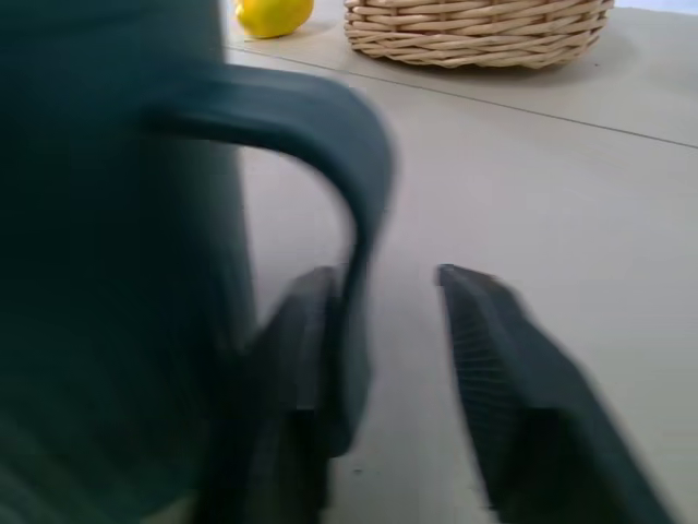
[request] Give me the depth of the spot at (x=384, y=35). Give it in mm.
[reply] 302
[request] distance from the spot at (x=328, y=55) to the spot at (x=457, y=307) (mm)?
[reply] 330
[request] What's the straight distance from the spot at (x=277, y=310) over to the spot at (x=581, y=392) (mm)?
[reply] 49
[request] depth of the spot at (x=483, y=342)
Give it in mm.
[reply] 71
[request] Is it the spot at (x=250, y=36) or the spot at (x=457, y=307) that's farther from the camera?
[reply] spot at (x=250, y=36)
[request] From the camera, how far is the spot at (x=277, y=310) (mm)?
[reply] 76
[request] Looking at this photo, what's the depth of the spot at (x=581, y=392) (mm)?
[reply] 61
